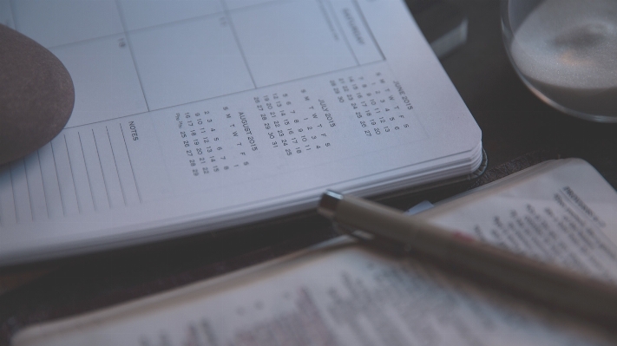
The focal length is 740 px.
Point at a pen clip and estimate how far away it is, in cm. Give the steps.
Position in the image: (372, 239)
Endpoints: (332, 225), (410, 252)
Size in the image = sqrt((410 - 332)^2 + (252 - 225)^2) = 83 px
True size: about 2.7 cm
Depth = focal length * true size / size in the image = 740 * 2.7 / 83 = 24.1 cm
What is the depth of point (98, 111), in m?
0.285
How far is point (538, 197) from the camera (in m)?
0.250
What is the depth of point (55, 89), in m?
0.270
